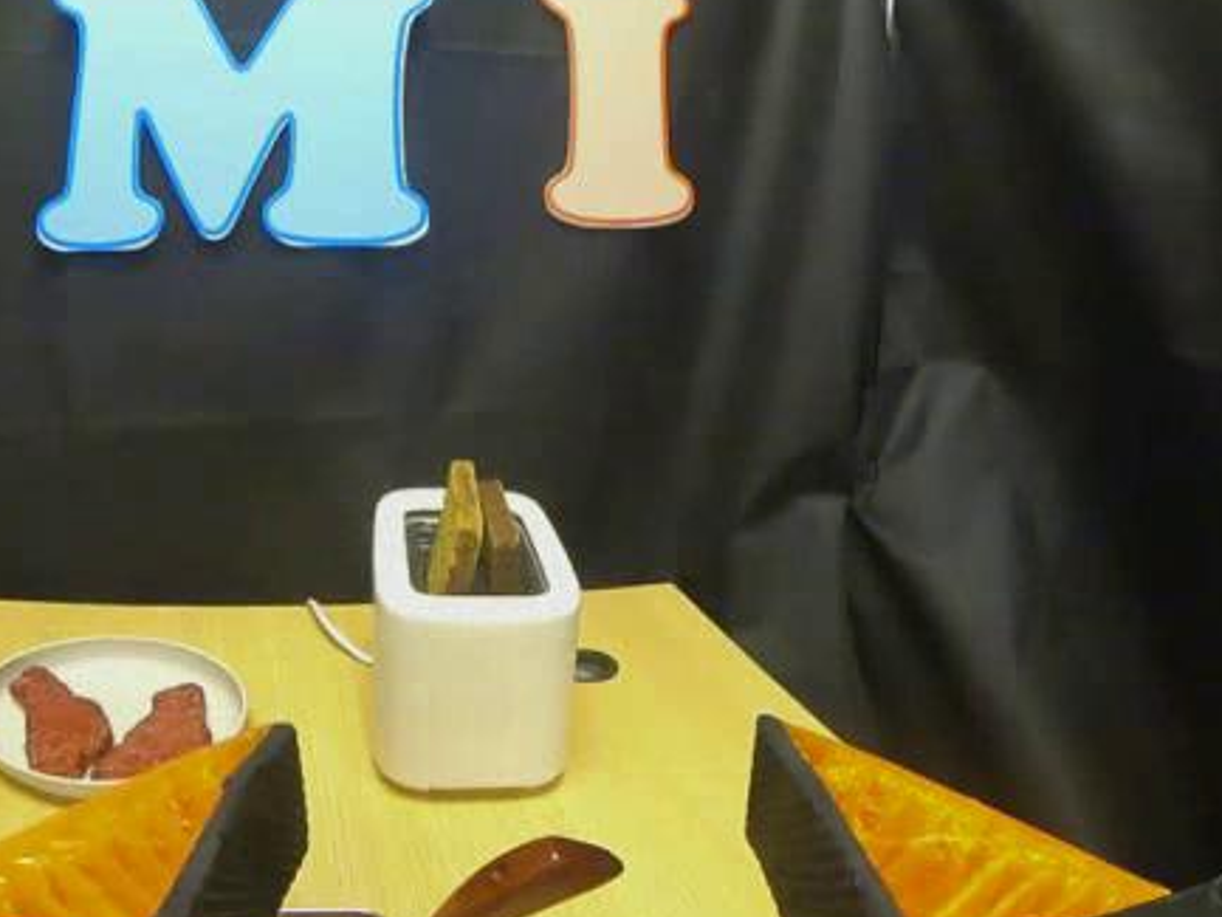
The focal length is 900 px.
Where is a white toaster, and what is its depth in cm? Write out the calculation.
Position in the image: (475, 658)
Endpoints: (376, 639), (577, 639)
Apparent size = 577 - 376 = 201 px
Physical size ~ 11.2 cm
Depth = focal length * physical size / apparent size = 900 * 11.2 / 201 = 50.1 cm
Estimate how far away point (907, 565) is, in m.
0.800
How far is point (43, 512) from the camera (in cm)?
76.0
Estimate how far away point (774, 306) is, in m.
0.941
